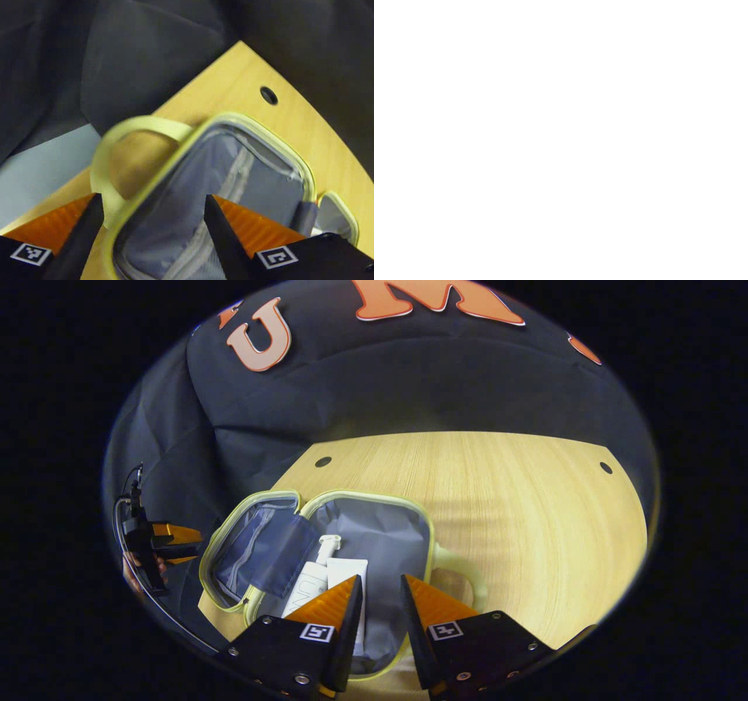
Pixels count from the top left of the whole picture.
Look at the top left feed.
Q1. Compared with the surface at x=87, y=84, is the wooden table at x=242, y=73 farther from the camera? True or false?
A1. False.

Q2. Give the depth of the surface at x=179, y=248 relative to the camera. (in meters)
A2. 0.239 meters.

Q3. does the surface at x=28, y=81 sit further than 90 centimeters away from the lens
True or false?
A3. False.

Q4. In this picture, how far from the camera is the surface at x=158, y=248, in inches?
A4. 9.1 inches.

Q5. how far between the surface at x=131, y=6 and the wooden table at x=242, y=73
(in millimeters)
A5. 415 millimeters.

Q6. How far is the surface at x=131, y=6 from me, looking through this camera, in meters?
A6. 0.559 meters.

